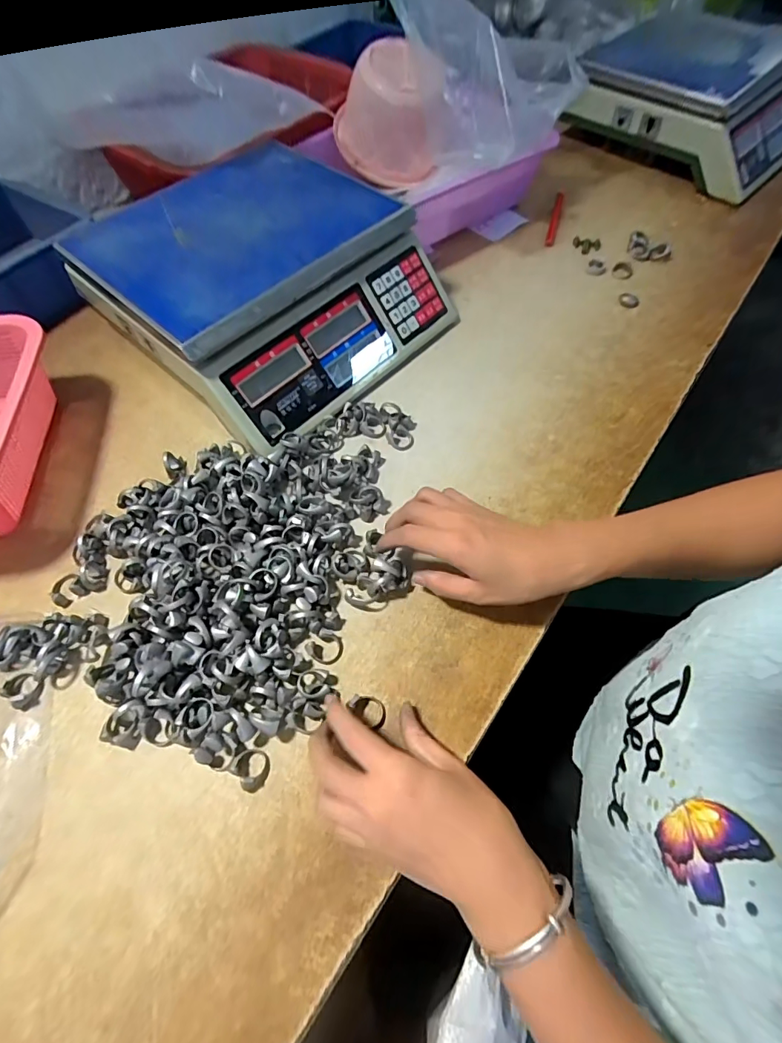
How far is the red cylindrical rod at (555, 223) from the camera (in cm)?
66.3
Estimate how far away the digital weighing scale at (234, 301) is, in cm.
49.9
